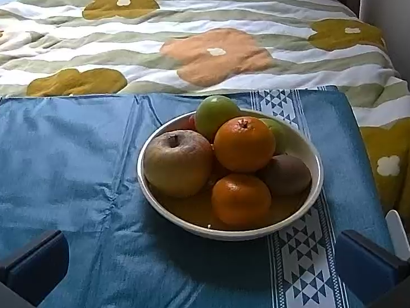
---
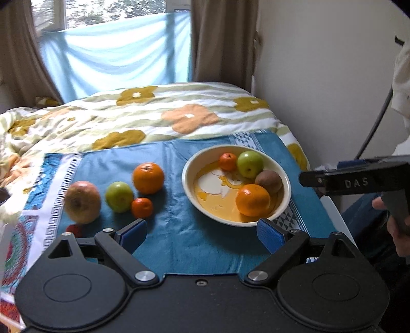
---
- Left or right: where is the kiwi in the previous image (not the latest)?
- right
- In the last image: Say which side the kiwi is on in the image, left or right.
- right
